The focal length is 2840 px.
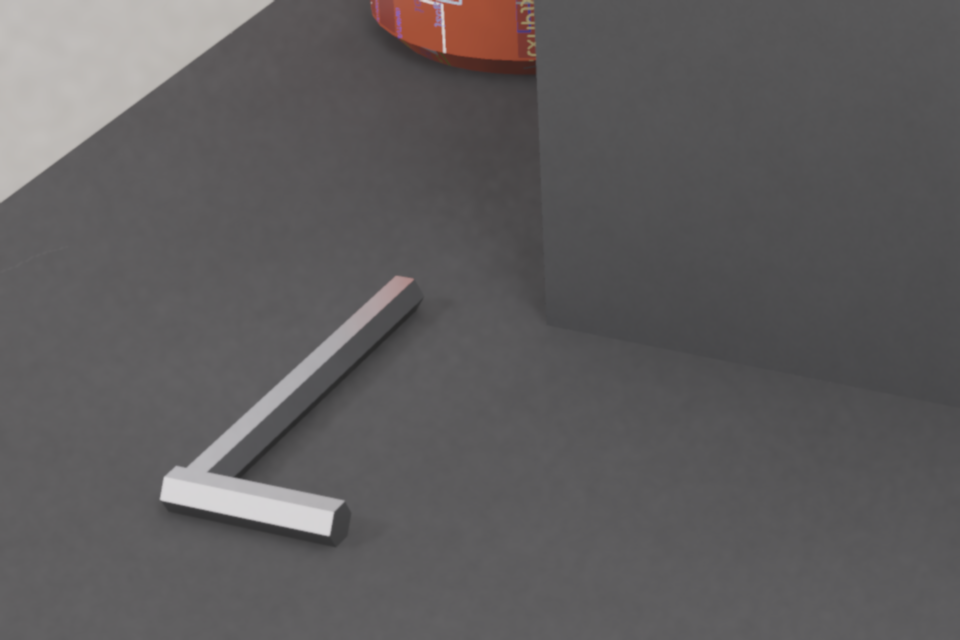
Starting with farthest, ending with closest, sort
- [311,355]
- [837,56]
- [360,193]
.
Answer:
[360,193], [311,355], [837,56]

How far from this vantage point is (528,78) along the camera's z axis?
668mm

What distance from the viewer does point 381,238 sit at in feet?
1.944

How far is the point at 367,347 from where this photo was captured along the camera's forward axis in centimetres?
54.0

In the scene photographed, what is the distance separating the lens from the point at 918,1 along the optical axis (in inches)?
19.14

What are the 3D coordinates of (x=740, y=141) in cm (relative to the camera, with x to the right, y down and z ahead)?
(4.7, -3.2, 51.5)

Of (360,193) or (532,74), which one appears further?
(532,74)

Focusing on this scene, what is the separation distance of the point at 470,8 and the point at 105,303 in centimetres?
13.4

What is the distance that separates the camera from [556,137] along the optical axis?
0.534 meters

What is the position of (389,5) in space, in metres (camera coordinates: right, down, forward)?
(-0.022, -0.075, 0.678)

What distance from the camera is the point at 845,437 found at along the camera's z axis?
0.509 metres

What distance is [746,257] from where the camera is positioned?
525 mm

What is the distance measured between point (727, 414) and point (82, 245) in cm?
15.4

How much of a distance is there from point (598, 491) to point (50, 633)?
9.9 centimetres

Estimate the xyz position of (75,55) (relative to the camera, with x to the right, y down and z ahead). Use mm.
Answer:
(-186, -122, 1307)

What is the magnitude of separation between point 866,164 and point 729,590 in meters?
0.086

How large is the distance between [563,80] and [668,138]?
0.075 ft

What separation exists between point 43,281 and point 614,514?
0.152m

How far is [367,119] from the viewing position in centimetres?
65.0

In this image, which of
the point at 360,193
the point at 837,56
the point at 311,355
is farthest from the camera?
the point at 360,193

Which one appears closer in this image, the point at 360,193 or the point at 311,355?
the point at 311,355

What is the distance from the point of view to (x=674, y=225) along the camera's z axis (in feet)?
1.737
